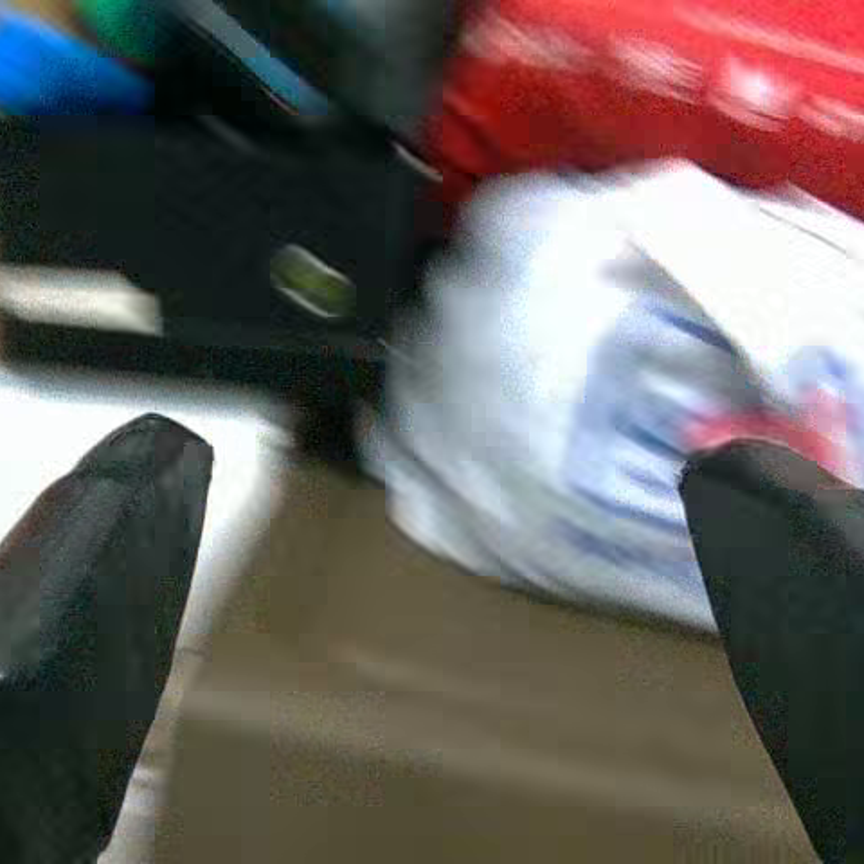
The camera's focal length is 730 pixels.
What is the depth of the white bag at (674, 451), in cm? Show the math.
Real span ≈ 21.4 cm
Endpoints: (640, 612), (730, 189)
Span in the image = √((730 - 640)² + (612 - 189)²) = 432 px
Depth = focal length × real span / span in the image = 730 × 21.4 / 432 = 36.2 cm
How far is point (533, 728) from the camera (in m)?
0.27
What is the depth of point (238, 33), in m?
0.30
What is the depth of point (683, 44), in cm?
37.8
